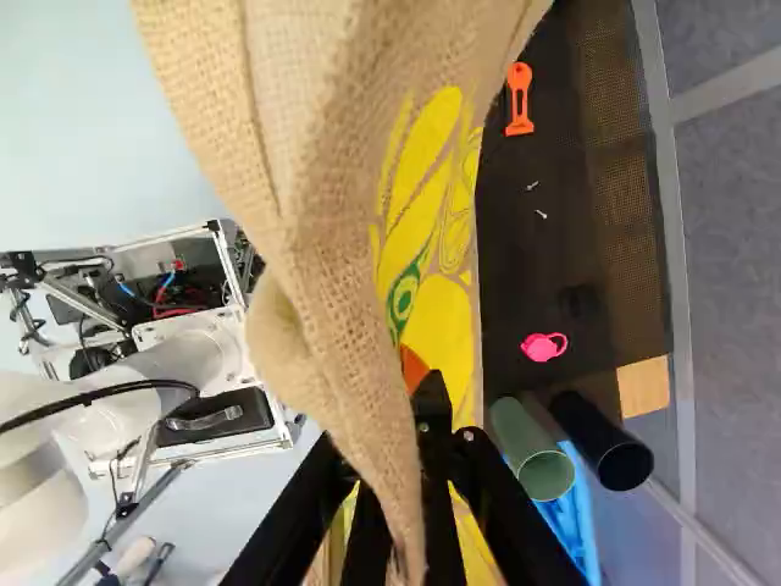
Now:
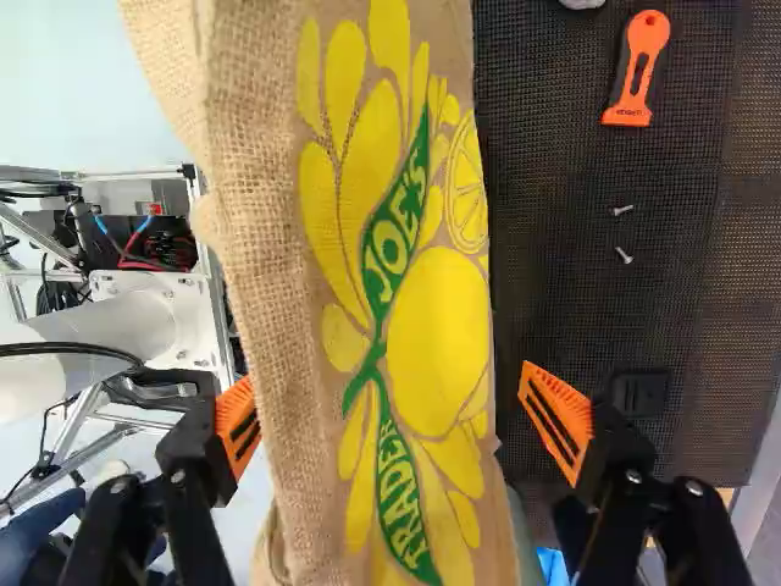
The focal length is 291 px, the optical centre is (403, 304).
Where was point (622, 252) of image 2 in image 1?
[540, 212]
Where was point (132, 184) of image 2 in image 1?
[153, 248]
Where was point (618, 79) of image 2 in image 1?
[508, 108]
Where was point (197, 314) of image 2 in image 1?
[237, 339]
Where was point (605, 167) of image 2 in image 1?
[514, 162]
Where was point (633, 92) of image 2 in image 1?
[519, 113]
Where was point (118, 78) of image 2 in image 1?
[87, 164]
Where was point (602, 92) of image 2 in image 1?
[501, 118]
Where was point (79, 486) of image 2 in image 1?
[106, 575]
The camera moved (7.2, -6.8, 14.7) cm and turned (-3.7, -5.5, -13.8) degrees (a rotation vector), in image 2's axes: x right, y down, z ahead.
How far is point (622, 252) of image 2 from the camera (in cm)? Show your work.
Match in image 1: (540, 212)
Lens distortion: small
Without the rotation = (540, 212) rotated by (3.7, 5.5, 13.8) degrees = (601, 227)
Shift in y = 227 − 252 = -25 px
Pixels from centre = 227 − 304 = -77 px
Depth = (focal length × move down − pixels from centre × move ahead) / shift = (291 × (-6.8) − (-77) × 14.7) / (-25) = (-1978.8 − (-1131.9)) / (-25) = -846.9 / (-25) = 33.9 cm
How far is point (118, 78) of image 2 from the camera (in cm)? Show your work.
Match in image 1: (87, 164)
Lens distortion: too large to triangulate
Depth by eye ≈ 97.1 cm
